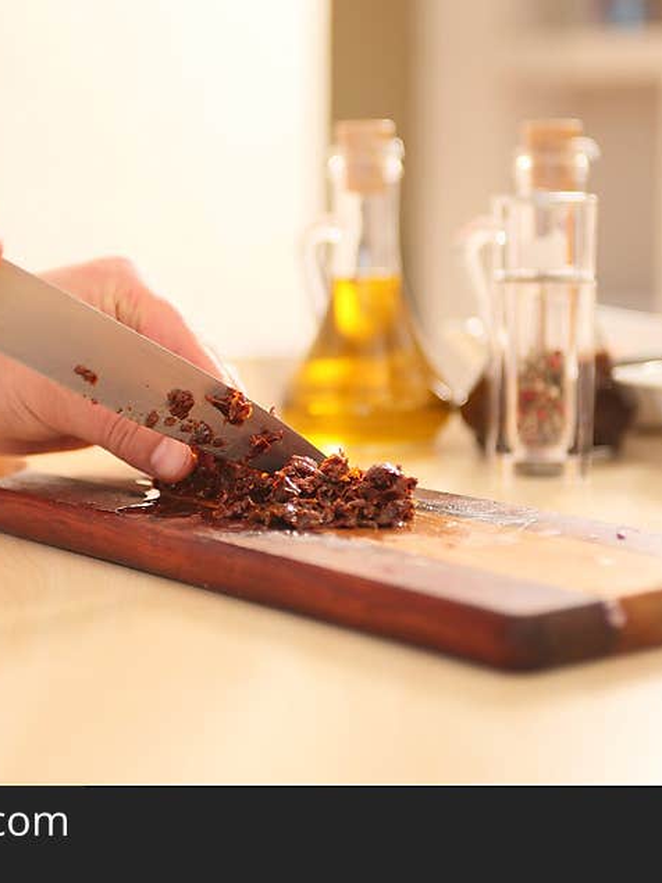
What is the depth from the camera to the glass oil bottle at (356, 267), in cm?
142.5
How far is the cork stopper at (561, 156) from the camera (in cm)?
136.9
